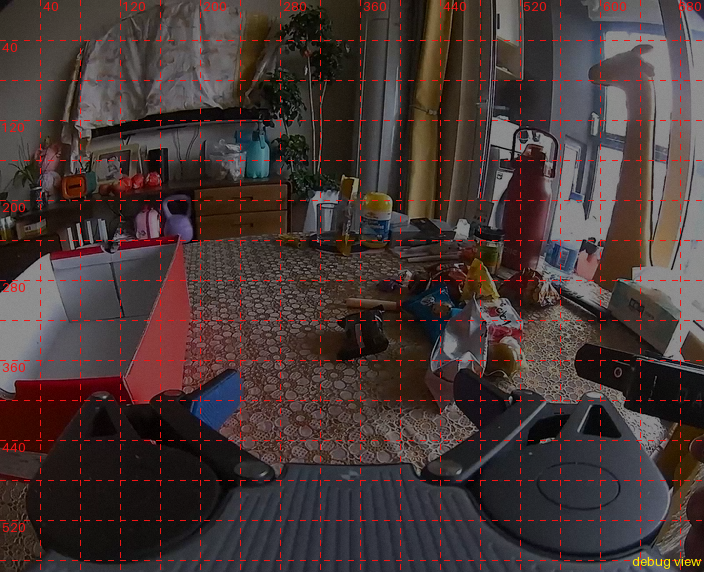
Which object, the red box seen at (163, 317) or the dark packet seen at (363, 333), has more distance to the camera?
the dark packet
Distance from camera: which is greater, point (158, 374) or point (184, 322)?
point (184, 322)
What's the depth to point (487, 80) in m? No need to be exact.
1.3 m
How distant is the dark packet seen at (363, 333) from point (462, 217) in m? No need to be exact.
1.5 m
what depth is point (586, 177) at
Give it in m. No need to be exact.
2.1 m
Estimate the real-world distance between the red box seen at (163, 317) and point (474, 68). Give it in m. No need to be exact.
1.8 m
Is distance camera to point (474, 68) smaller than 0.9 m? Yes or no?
no
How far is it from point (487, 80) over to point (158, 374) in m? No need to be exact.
1.8 m
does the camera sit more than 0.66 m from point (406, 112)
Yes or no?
yes
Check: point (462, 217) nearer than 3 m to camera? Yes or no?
yes
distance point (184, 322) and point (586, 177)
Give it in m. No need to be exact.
2.9 m
